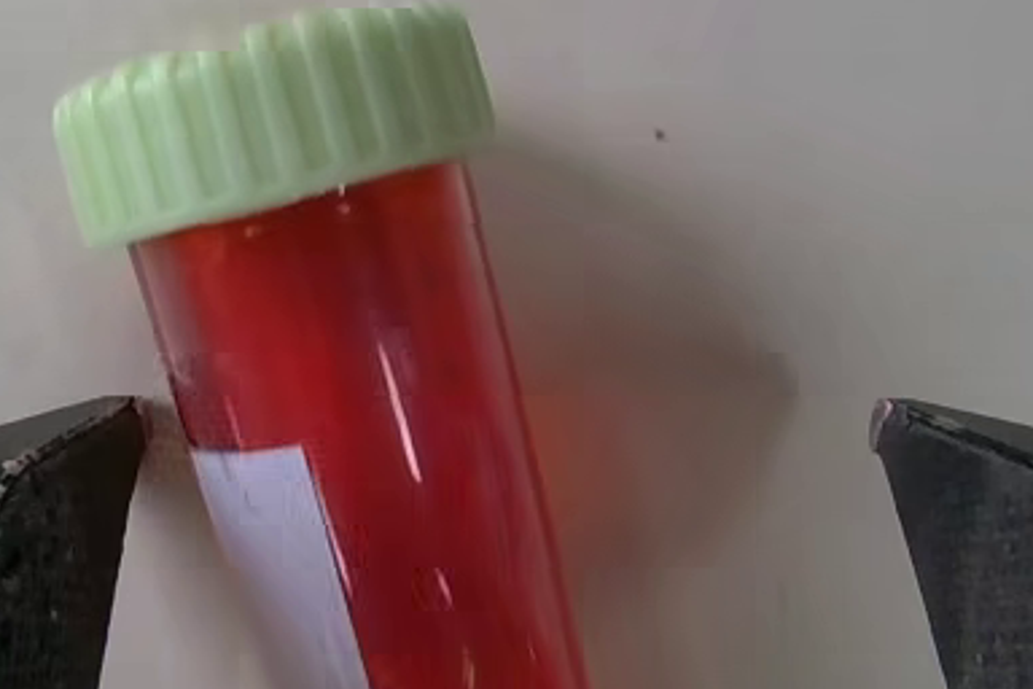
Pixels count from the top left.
Question: how long the green cap located at (332, 98) in real life
(Unit: centimetres)
Answer: 3.4

Question: What width must the gripper clear to close on the green cap located at (332, 98)? (Unit: centimetres)
Answer: 1.2

Question: please estimate depth for the red tube located at (332, 324)
(Unit: centimetres)
Answer: 8.0

Question: Find the real distance, not the image one, between the red tube located at (332, 324) and the green cap located at (332, 98). (Unit: centimetres)
Answer: 1.6

